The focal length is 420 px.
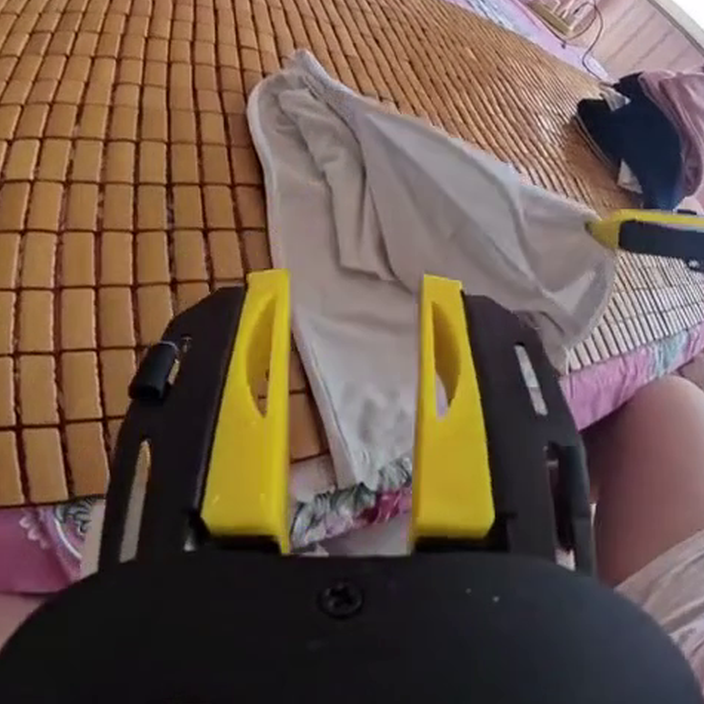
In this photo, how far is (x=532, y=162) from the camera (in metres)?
0.489

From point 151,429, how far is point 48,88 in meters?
0.315

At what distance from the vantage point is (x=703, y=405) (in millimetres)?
381

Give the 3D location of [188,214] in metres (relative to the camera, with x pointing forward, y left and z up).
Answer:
(0.246, 0.106, 0.085)

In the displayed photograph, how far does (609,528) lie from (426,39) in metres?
0.695

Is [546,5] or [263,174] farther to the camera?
[546,5]

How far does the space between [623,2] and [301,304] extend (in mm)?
2178

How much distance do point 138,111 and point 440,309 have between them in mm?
289

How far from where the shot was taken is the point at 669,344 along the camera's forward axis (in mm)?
494

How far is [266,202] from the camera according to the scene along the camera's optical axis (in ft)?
0.893

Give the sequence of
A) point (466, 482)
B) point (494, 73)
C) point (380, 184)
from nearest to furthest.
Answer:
point (466, 482)
point (380, 184)
point (494, 73)

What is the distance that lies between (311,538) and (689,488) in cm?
34.2

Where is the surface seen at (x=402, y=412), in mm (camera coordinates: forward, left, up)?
(262, -31, -39)

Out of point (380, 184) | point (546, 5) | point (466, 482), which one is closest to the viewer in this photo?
point (466, 482)

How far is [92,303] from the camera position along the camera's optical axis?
20.4 centimetres

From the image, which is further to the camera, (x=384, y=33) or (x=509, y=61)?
(x=509, y=61)

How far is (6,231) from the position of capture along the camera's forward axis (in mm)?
187

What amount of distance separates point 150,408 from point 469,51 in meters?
0.750

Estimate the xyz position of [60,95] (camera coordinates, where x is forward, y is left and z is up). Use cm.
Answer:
(22.3, 22.1, 17.7)

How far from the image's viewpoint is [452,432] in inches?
3.09

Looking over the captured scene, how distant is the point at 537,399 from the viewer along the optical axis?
0.275 ft

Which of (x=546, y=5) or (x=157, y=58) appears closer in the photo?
(x=157, y=58)

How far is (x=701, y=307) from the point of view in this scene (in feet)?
1.989
